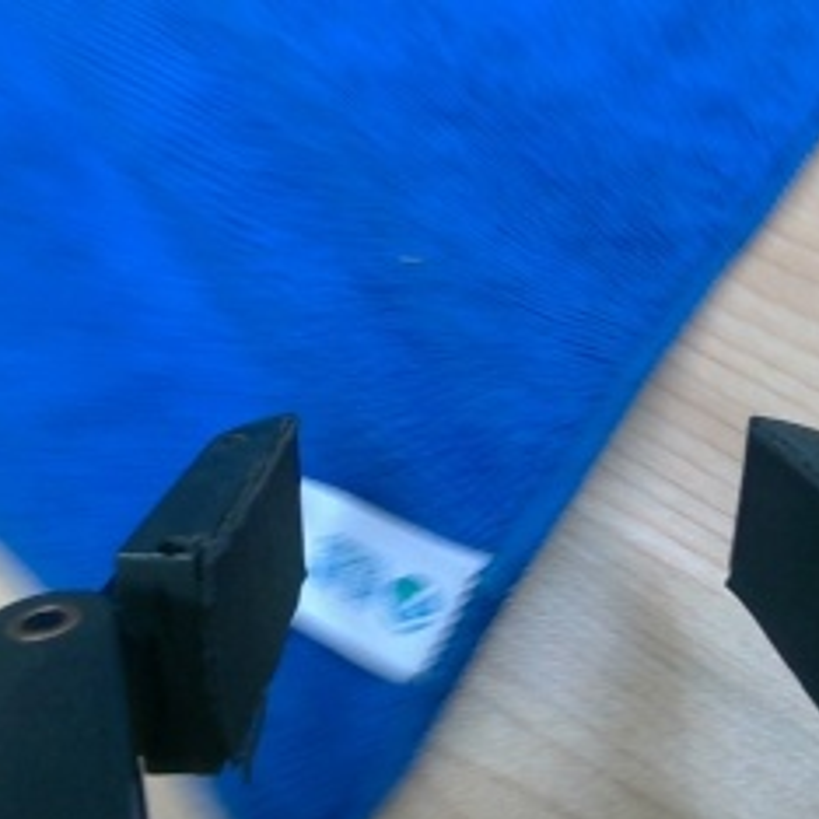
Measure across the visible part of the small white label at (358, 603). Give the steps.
Actual size: about 2.4 cm
Endpoints: (339, 650), (395, 518)
Size in pixels = sqrt((395 - 339)^2 + (650 - 518)^2) = 143 px
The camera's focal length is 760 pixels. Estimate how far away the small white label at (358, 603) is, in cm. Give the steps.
Depth = focal length * actual size / size in pixels = 760 * 2.4 / 143 = 12.8 cm
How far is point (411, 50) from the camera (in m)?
0.182
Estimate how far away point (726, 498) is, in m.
0.137
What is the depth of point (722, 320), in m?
0.152
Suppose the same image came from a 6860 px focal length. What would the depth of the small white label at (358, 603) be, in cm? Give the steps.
Depth = focal length * actual size / size in pixels = 6860 * 2.4 / 143 = 115.1 cm
